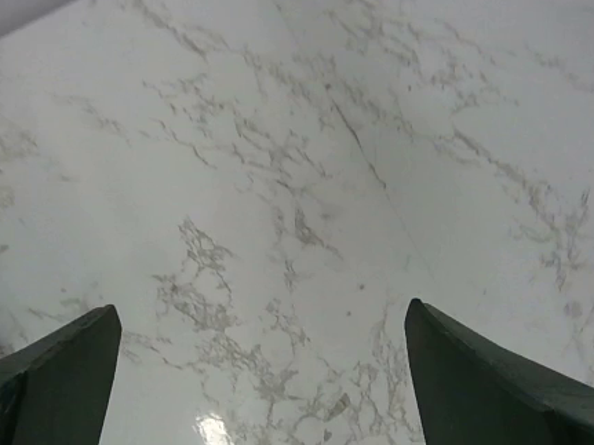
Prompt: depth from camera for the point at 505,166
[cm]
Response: 43.9

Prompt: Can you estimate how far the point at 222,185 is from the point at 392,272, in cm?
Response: 15.0

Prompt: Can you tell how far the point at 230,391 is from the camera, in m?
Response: 0.403

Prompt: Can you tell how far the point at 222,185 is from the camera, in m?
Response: 0.434

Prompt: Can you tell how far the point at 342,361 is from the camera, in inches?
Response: 16.1

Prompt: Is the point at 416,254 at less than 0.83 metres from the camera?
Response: yes

